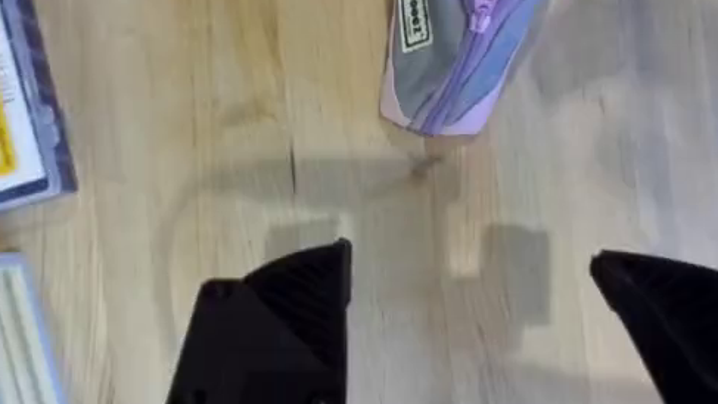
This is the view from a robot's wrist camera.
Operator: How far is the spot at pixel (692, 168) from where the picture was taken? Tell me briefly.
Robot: Roughly 36.1 cm.
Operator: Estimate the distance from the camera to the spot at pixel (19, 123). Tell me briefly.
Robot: Roughly 33.8 cm from the viewpoint.
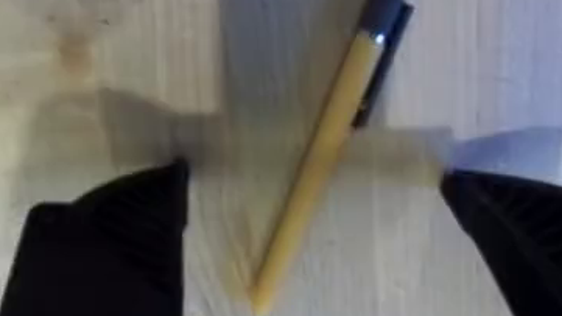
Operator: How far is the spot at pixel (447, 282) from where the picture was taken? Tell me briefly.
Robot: Roughly 23.7 cm.
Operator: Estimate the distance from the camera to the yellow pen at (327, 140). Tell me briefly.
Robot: Roughly 20.1 cm from the viewpoint.
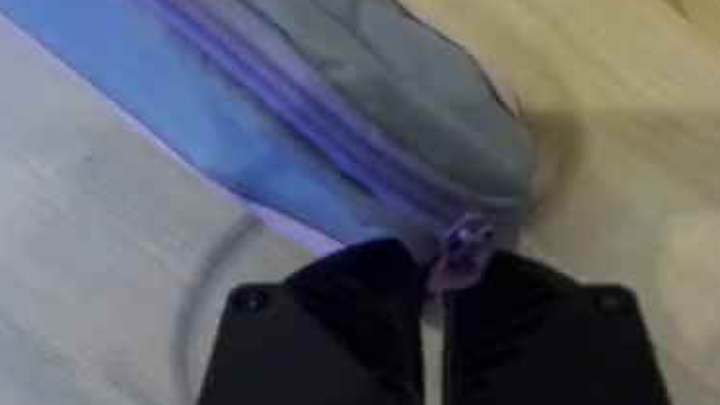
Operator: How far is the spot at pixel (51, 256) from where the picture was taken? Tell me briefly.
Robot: Roughly 26.6 cm.
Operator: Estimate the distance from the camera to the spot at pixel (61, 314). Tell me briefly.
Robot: Roughly 26.8 cm from the viewpoint.
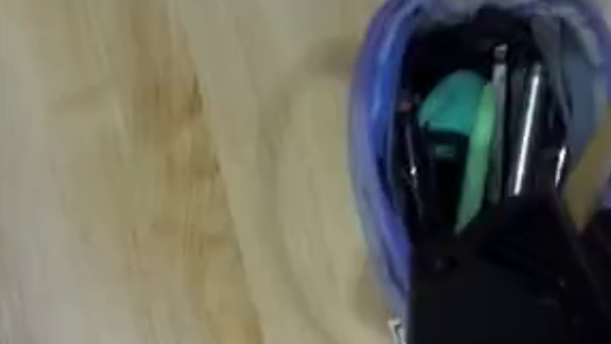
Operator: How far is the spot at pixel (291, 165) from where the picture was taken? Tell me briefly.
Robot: Roughly 40.9 cm.
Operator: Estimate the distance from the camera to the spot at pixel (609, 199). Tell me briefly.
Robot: Roughly 18.0 cm from the viewpoint.
